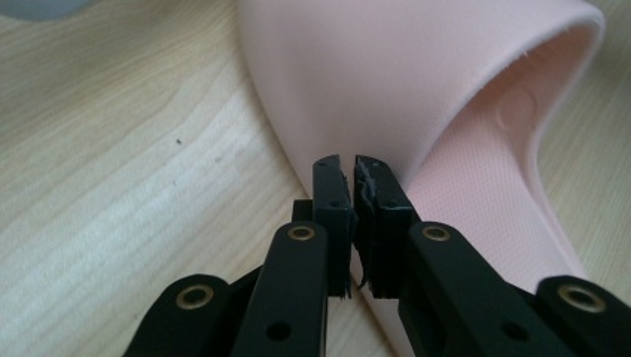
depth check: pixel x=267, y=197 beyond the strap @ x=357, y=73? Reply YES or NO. YES
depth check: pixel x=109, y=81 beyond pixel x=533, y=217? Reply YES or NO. NO
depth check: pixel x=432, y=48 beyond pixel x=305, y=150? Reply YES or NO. NO
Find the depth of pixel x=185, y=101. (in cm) 13.8 cm
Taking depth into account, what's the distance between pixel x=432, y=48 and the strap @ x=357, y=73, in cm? 2.1 cm
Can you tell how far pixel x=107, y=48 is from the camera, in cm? 13.5 cm
